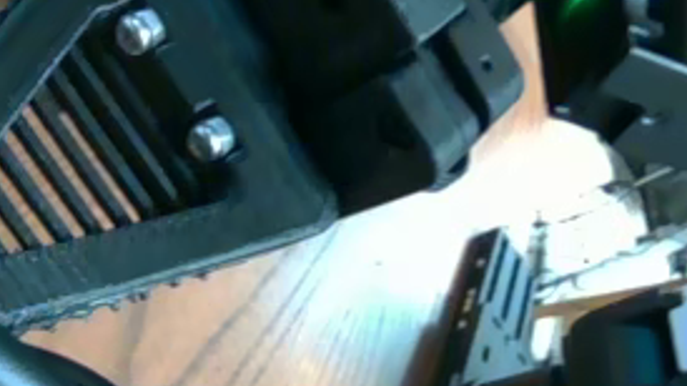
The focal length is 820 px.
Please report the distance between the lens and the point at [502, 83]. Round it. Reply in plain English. Along the camera's viewing axis, the point at [502, 83] is 0.14 metres out.
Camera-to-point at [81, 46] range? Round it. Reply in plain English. From the lens, the point at [81, 46] is about 0.13 metres away.
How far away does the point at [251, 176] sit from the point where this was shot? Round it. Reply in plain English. The distance between the camera and the point at [251, 176] comes out to 0.14 metres.
